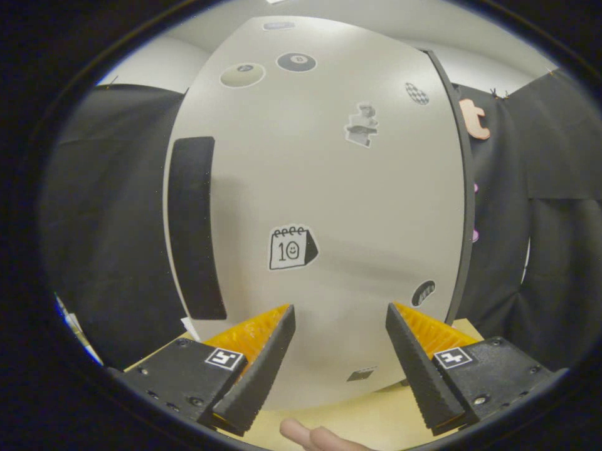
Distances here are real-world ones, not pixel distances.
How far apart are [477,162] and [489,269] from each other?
55.2 cm

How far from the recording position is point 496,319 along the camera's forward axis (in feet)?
1.890

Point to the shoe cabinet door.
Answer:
[329,187]

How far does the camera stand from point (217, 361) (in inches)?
2.63

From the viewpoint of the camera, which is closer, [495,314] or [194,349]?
[194,349]

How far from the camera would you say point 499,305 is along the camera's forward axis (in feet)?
1.892

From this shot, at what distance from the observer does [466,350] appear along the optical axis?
0.053 meters

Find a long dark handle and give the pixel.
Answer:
[194, 228]

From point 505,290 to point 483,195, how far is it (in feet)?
1.844

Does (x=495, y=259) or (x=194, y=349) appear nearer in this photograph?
(x=194, y=349)

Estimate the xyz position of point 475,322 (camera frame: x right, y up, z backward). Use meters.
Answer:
(0.854, -0.570, -0.636)

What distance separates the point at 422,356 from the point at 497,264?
97.4 centimetres

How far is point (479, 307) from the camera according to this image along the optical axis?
24.81 inches

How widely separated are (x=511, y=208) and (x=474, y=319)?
657 mm

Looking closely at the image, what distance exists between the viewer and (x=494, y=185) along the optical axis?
56.6 cm

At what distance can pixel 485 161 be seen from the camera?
567 millimetres

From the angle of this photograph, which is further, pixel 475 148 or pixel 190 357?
pixel 475 148

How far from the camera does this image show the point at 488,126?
1.728 feet

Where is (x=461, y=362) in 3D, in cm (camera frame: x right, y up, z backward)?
(6.4, -6.8, -4.6)
